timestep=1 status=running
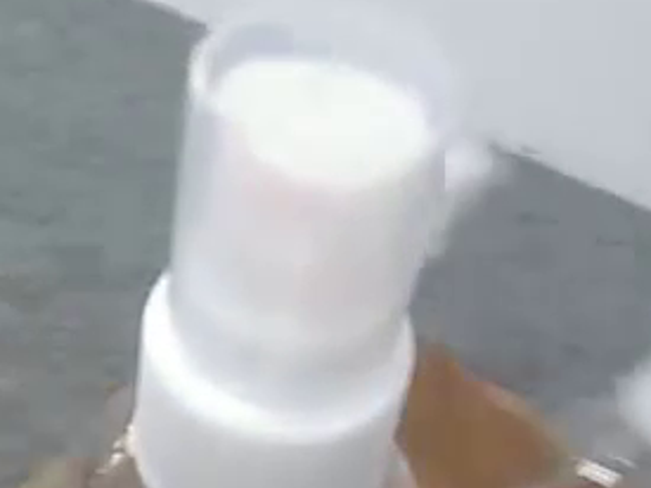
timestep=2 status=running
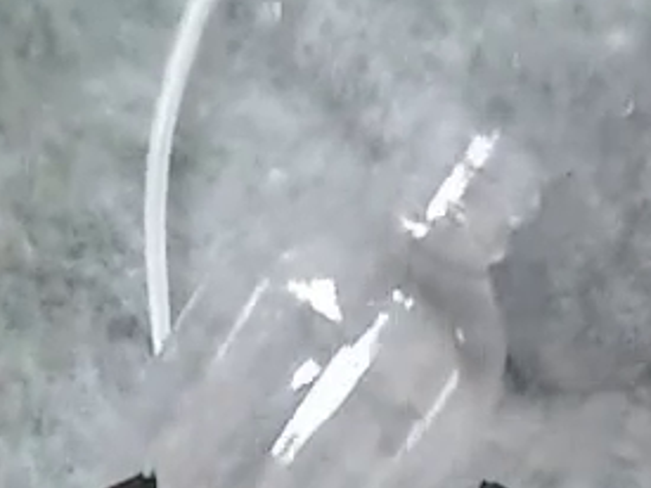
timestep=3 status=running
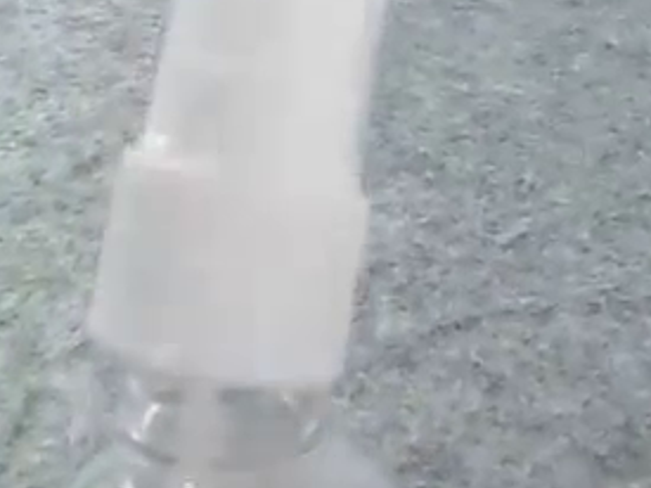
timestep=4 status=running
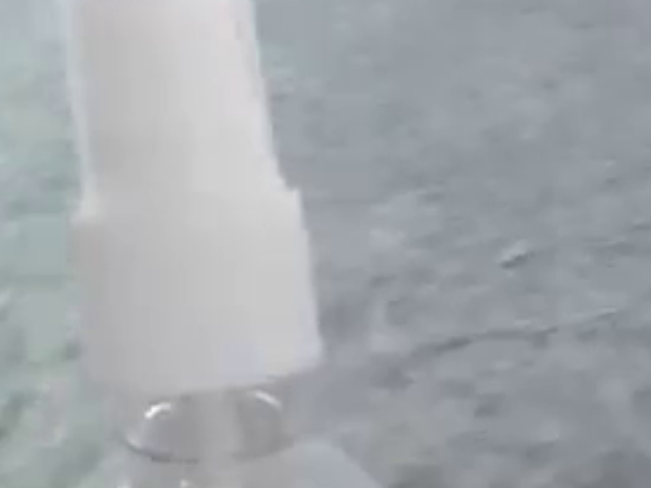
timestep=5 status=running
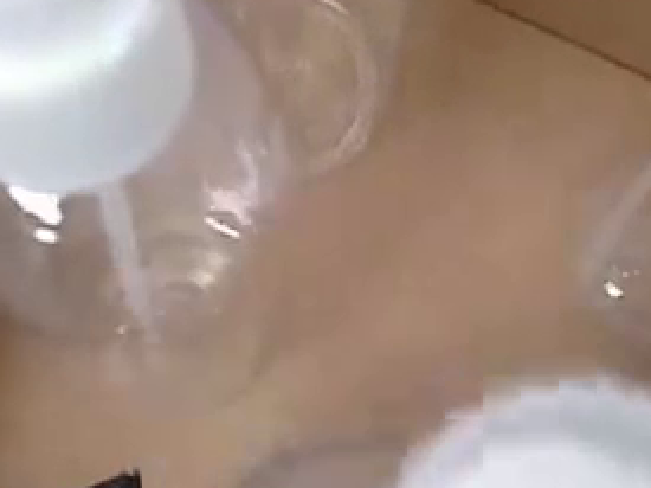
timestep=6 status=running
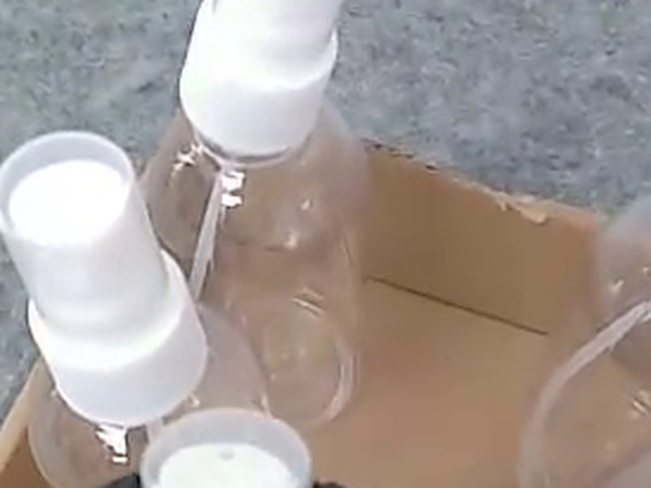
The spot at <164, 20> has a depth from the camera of 34.3 cm.
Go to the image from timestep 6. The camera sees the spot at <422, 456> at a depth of 25.6 cm.
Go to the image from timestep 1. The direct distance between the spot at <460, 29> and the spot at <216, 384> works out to 40.4 cm.
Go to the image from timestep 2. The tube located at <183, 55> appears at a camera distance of 15.6 cm.
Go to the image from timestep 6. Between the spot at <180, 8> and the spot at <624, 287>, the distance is 20.3 cm.
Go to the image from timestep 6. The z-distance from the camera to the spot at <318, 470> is 25.3 cm.
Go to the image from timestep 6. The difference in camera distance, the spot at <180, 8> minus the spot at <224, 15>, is 18.4 cm.
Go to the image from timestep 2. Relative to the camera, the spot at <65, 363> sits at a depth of 16.8 cm.
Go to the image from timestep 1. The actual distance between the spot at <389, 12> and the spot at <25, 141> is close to 16.6 cm.
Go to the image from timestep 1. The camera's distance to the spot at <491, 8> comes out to 45.4 cm.
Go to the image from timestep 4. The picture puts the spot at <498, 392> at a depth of 29.2 cm.
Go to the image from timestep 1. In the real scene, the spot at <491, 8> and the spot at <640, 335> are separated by 14.7 cm, point to point.
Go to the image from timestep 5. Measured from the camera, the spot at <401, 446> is 18.6 cm away.
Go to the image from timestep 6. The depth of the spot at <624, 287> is 18.8 cm.
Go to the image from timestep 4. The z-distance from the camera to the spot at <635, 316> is 31.8 cm.
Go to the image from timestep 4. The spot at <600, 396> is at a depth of 29.3 cm.
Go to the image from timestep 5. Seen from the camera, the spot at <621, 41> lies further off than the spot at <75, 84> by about 12.4 cm.
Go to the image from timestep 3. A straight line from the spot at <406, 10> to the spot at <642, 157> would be 11.6 cm long.
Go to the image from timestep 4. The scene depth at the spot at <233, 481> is 11.5 cm.
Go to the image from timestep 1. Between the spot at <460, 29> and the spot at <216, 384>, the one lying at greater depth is the spot at <460, 29>.
